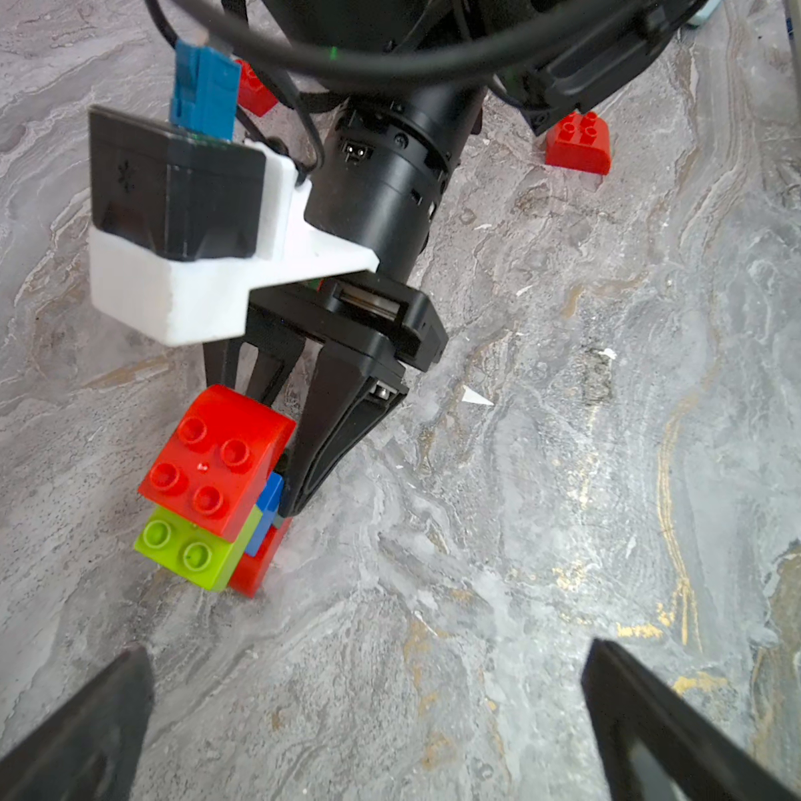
If the camera were rotated 180 degrees about its viewing axis, would the lime green brick seen at (182, 546) appear to the left of the gripper?
no

Would a gripper entering from the left border of the photo reach the lime green brick seen at (182, 546) sooner than one entering from the right border?
yes

